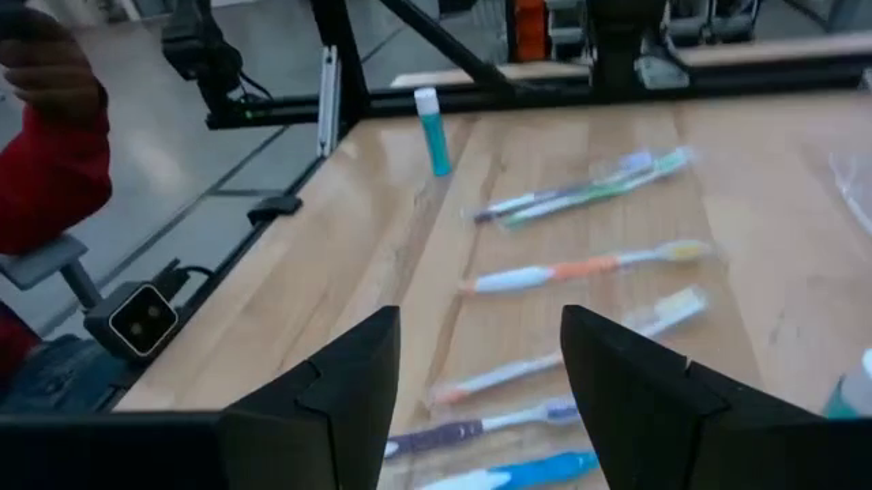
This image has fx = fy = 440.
[request] Distance, please: fingertips to the toothbrush at pixel (x=683, y=251). Answer in a sentence.
[reply] Measured at the fingertips, my distance to the toothbrush at pixel (x=683, y=251) is 284 mm.
[request] For the small teal bottle at pixel (x=425, y=94), give the up-or-down offset from the gripper's boresight in the wrist image. Answer in a sentence.
[reply] Measured in the wrist cam image, the small teal bottle at pixel (x=425, y=94)'s vertical distance from the end effector's aim line is 44 mm up.
[request] My fingers vs the small teal bottle at pixel (x=425, y=94): how far apart, left to right? Answer in a sentence.
[reply] Measured sideways from the fingers, the position of the small teal bottle at pixel (x=425, y=94) is 24 mm to the left.
[request] How far is it, along the gripper's heading, from the fingertips to the small teal bottle at pixel (x=425, y=94)? Answer in a sentence.
[reply] The remaining forward travel before the fingers are even with the small teal bottle at pixel (x=425, y=94) is 374 mm.
